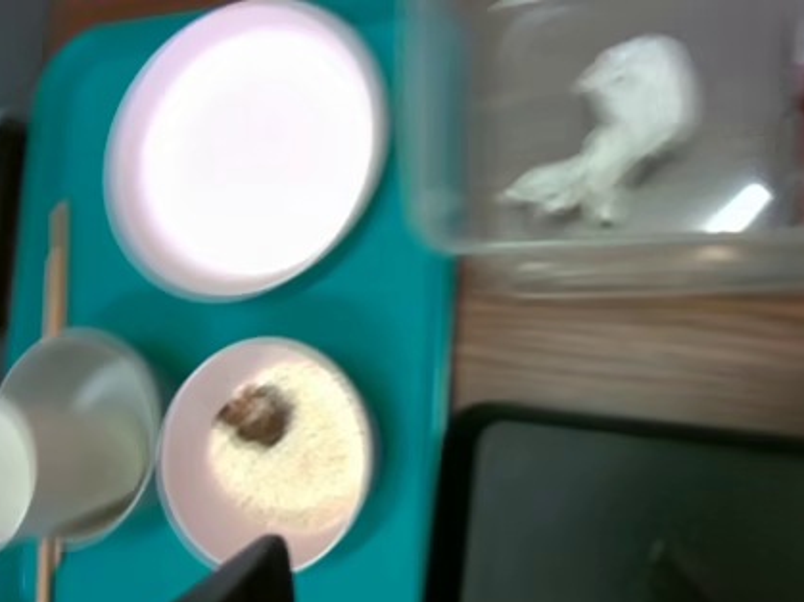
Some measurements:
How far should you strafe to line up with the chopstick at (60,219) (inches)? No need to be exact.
My estimate is 11 inches to the left.

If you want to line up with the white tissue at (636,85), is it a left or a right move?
Right, I think.

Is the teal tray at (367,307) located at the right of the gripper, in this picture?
No.

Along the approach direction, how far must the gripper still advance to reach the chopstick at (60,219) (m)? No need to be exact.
0.35 meters along the approach axis.

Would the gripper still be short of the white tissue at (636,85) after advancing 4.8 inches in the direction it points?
Yes.

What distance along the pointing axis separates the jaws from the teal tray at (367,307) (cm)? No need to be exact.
About 27 centimeters along the axis.

